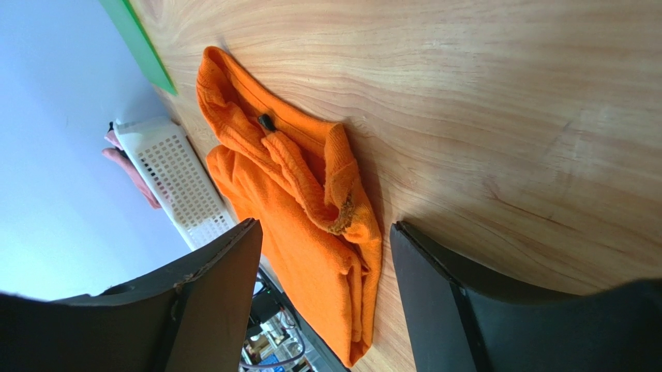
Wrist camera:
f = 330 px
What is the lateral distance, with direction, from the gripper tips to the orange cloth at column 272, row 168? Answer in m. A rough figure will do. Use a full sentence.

The left/right gap between the gripper fingers and the orange cloth at column 272, row 168 measures 0.03 m to the left.

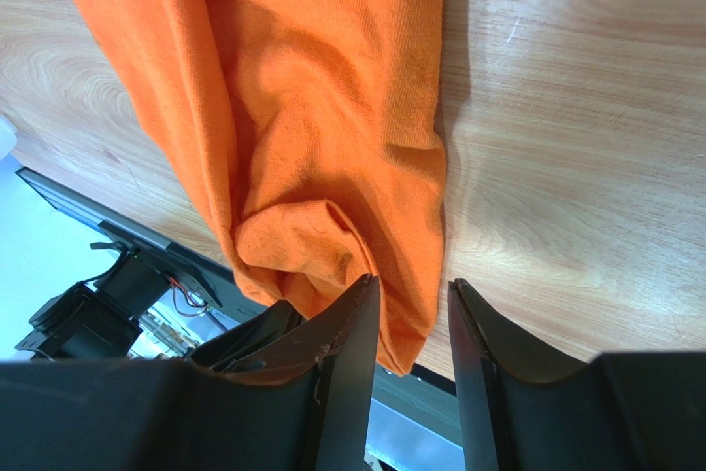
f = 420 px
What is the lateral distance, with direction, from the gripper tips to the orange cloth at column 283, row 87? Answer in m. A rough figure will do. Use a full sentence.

The left/right gap between the gripper fingers and the orange cloth at column 283, row 87 measures 0.05 m to the left.

